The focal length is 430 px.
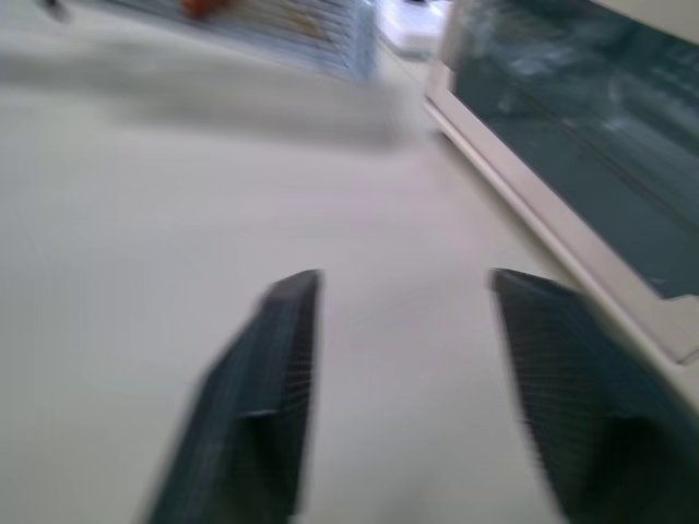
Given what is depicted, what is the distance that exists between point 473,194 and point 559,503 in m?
0.282

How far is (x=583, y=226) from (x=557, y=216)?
1.8 cm

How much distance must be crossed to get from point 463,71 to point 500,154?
0.077 metres

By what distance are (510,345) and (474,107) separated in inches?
10.86

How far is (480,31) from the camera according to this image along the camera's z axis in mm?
315

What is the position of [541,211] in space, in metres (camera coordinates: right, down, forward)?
(0.125, -0.032, 0.273)

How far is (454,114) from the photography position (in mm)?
340

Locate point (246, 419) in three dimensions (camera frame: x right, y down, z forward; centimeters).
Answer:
(-1.4, 2.3, 6.1)

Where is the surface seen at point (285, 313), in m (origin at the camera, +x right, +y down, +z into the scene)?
(-0.010, 0.009, 0.074)

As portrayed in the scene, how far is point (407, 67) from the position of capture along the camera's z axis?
1.663 ft

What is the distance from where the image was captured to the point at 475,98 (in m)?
0.325

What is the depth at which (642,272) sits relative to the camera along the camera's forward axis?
0.720 feet

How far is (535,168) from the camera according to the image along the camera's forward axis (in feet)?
0.922

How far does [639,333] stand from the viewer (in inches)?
8.54

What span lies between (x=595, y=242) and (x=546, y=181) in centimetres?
5.2

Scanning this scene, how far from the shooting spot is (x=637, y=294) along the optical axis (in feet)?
0.724

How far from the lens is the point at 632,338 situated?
22.1cm
